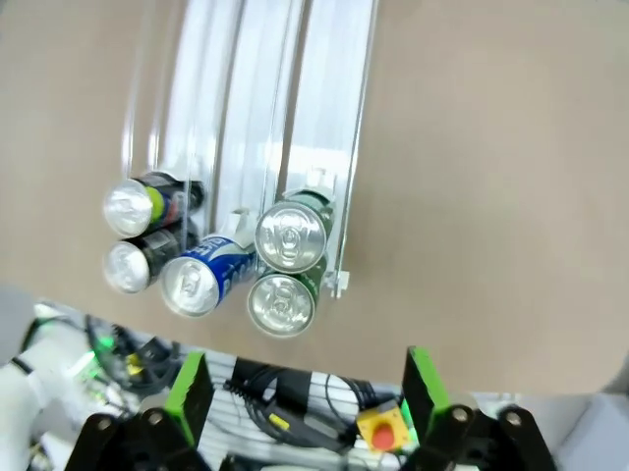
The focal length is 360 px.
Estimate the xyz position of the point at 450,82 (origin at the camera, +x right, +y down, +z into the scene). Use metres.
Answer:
(0.144, -0.173, 0.337)

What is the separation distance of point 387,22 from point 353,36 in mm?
43

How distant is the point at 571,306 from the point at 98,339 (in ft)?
2.729

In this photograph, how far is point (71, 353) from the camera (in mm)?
592

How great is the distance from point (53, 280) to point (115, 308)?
0.442 feet

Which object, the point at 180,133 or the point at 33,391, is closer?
the point at 180,133

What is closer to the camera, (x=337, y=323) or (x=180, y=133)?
(x=180, y=133)

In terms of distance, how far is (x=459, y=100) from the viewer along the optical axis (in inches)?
13.40

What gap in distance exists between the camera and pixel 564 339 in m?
0.387

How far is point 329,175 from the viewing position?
1.215 feet

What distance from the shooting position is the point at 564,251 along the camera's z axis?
1.187 ft

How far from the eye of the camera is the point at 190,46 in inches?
13.90

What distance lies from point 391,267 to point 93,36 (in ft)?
1.644

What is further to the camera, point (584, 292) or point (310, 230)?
point (584, 292)

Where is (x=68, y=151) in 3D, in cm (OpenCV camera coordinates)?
(-34.8, -13.1, 40.9)

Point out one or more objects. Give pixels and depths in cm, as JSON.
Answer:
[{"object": "red stop button", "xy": [378, 428], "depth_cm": 53.4}, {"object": "near-end cans", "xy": [292, 236], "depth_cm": 25.0}]

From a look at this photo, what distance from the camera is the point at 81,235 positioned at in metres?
0.436

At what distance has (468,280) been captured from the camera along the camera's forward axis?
38.5 centimetres
